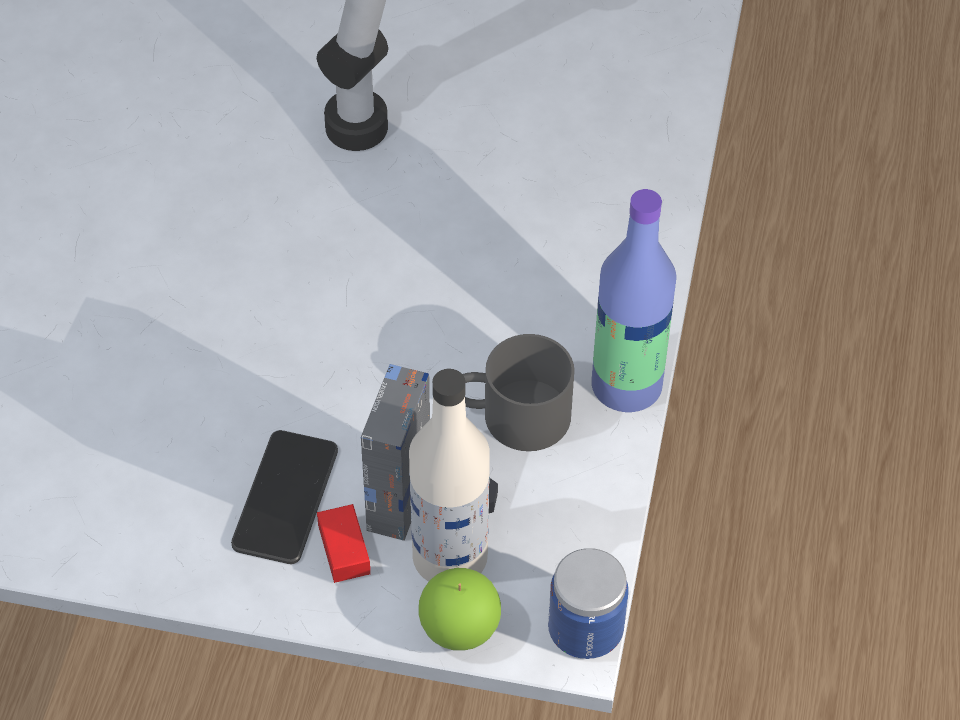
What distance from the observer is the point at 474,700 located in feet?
10.18

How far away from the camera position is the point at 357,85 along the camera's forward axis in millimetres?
2491

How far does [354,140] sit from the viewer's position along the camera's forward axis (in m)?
2.54

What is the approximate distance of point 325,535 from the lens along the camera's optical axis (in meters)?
2.23

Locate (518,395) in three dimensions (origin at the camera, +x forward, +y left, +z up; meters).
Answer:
(2.357, -0.041, -0.038)

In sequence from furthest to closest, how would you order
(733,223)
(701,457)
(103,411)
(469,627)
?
(733,223)
(701,457)
(103,411)
(469,627)

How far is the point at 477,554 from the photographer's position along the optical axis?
219.5 centimetres

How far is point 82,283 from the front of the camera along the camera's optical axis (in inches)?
96.29

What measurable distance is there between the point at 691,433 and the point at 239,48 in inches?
41.47

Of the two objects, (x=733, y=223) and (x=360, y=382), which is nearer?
(x=360, y=382)

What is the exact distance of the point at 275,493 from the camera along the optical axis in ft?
7.47

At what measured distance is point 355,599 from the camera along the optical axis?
7.268 ft

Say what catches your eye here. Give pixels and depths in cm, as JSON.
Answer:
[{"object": "box", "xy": [392, 449], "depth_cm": 212.4}]

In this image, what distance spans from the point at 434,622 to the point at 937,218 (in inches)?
68.74

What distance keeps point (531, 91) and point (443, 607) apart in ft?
2.44

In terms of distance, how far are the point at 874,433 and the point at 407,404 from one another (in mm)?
1398

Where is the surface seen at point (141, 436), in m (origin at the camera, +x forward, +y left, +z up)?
(2.328, 0.354, -0.080)

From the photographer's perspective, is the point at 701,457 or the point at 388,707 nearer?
the point at 388,707
